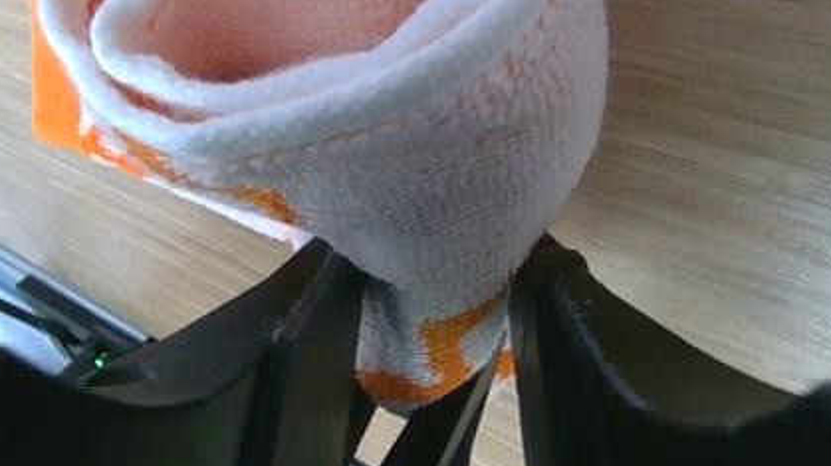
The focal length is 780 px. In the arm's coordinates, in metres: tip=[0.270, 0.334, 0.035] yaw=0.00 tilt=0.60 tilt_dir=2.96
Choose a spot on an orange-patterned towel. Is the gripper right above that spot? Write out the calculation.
Orange-patterned towel: pixel (348, 62)
Going straight down, the gripper lands at: (487, 171)
Gap right in the picture ~ 0.008 m (as if seen from straight overhead; perspective puts the point's pixel left of the landing spot)
Gap up in the picture ~ 0.063 m
Picture right, in the arm's axes = (cos(yaw), sin(yaw)) = (cos(0.00), sin(0.00)) = (1.000, 0.000)
Picture up, in the arm's axes = (-sin(yaw), cos(yaw)) = (0.000, 1.000)
Move = gap right * picture right + gap up * picture up = 0.008 * (1.000, 0.000) + 0.063 * (0.000, 1.000) = (0.008, 0.063) m
Goal = tip + move = (0.270, 0.334) + (0.008, 0.063) = (0.278, 0.397) m
Distance to move = sqrt(0.008**2 + 0.063**2) = 0.064 m
Lined up (within 0.02 m)? 0.064 >= 0.02, so no
